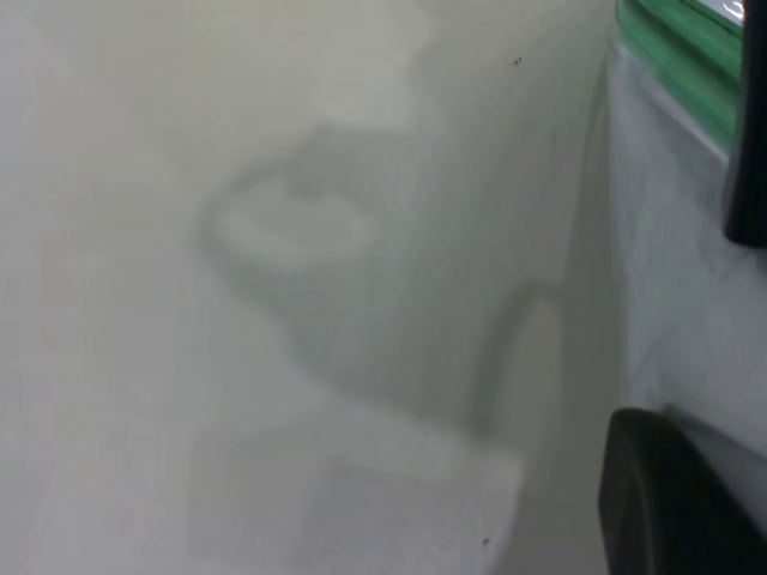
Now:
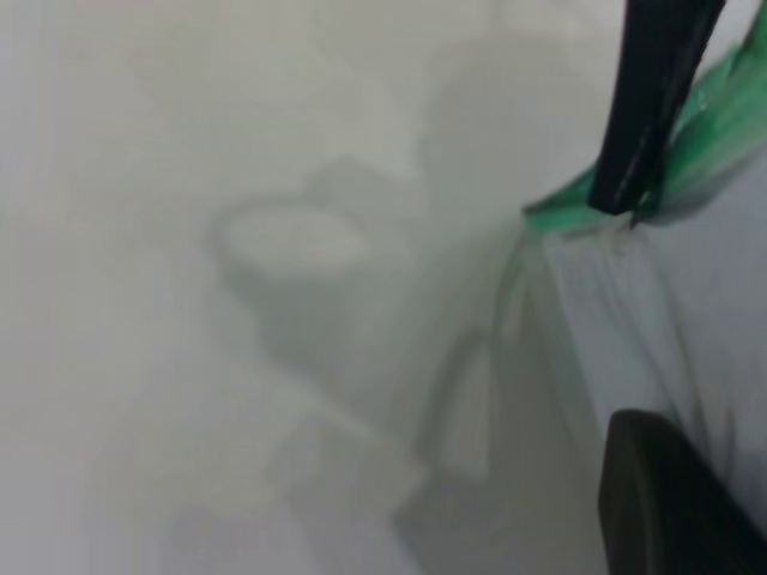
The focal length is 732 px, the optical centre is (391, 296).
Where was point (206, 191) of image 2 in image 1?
[147, 106]
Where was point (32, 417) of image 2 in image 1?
[6, 383]
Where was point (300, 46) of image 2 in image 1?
out of view
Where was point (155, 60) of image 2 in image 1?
out of view
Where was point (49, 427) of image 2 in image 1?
[25, 390]
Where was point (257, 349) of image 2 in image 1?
[228, 273]
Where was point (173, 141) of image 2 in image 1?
[102, 56]
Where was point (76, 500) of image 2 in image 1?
[65, 460]
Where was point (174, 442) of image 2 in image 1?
[156, 386]
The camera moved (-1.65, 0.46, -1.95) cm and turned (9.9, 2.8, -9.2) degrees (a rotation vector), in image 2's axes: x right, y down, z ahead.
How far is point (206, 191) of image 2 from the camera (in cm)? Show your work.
Match in image 1: (147, 106)
Lens distortion: small
With the camera's turn undone = (147, 106) rotated by (-9.9, -2.8, 9.2) degrees = (139, 196)
Disparity in x = 139 - 206 = -67 px
Pixels from centre = 139 - 391 = -252 px
Depth = (focal length * move right - pixels from centre * move ahead) / disparity = (732 * (-1.65) - (-252) * (-1.95)) / (-67) = (-1207.8 - 491.4) / (-67) = -1699.2 / (-67) = 25.4 cm
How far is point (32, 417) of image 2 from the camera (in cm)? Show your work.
Match in image 1: (6, 383)
Lens distortion: small
With the camera's turn undone = (6, 383) rotated by (-9.9, -2.8, 9.2) degrees = (-73, 449)
Disparity in x = -73 - 32 = -105 px
Pixels from centre = -73 - 391 = -464 px
Depth = (focal length * move right - pixels from centre * move ahead) / disparity = (732 * (-1.65) - (-464) * (-1.95)) / (-105) = (-1207.8 - 904.8) / (-105) = -2112.6 / (-105) = 20.1 cm
